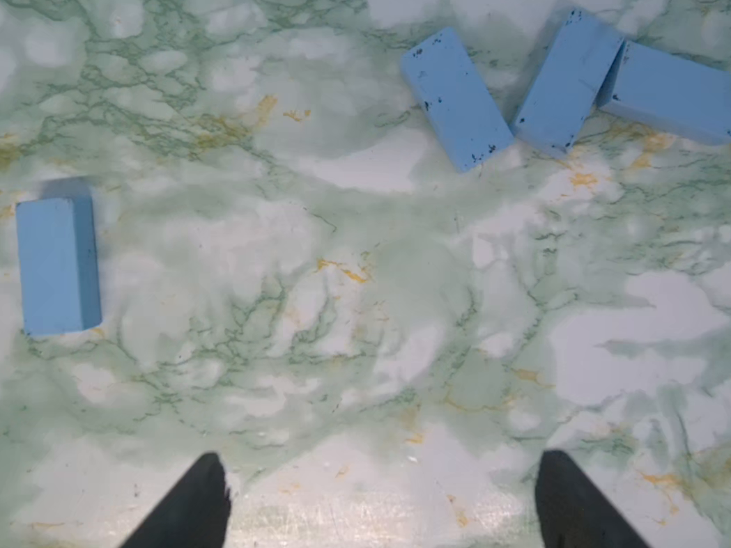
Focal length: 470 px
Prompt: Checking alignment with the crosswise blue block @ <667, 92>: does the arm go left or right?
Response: right

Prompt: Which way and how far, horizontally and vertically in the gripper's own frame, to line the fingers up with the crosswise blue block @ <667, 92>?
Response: Move the gripper 0.14 metres right and 0.04 metres up.

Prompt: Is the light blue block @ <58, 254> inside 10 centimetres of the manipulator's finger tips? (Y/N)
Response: N

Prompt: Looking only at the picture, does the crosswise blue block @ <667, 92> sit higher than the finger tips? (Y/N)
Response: Y.

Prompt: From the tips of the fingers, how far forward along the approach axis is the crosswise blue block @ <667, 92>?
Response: Something like 0.16 metres.

